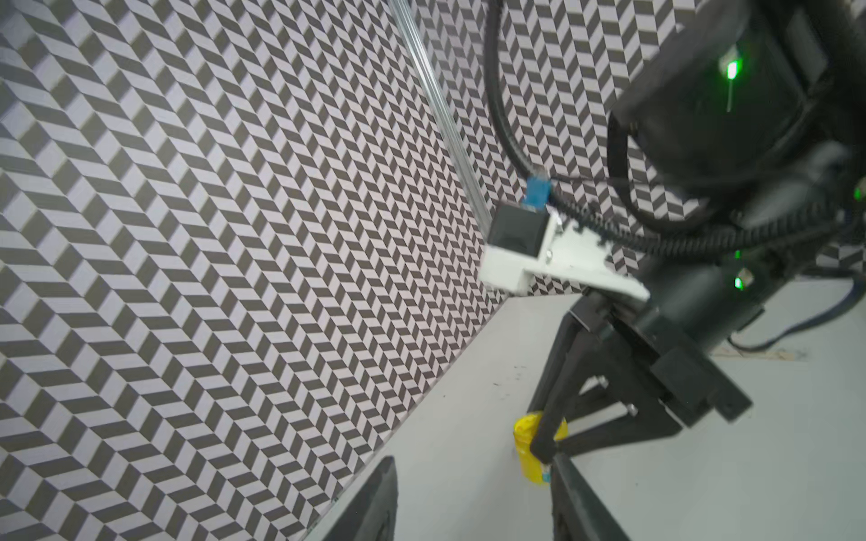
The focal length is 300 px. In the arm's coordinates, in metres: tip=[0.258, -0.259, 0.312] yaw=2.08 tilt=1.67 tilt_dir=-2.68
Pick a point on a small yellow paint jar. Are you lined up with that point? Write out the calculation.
Small yellow paint jar: pixel (524, 454)
Where the gripper would land if lowered vertically: below the image
Error right in the image ≈ 0.003 m
Error up in the image ≈ 0.081 m
Image right, in the arm's axes = (cos(yaw), sin(yaw)) = (cos(2.08), sin(2.08)) = (-0.487, 0.873)
Image up, in the arm's axes = (-sin(yaw), cos(yaw)) = (-0.873, -0.487)
Move = error right · image right + error up · image up = 0.003 · (-0.487, 0.873) + 0.081 · (-0.873, -0.487) = (-0.072, -0.037) m
New position = tip + move = (0.258, -0.259) + (-0.072, -0.037) = (0.186, -0.296) m
Distance to move = √((-0.072)² + (-0.037)²) = 0.081 m
Lined up (within 0.02 m)? 0.081 ≥ 0.02, so no
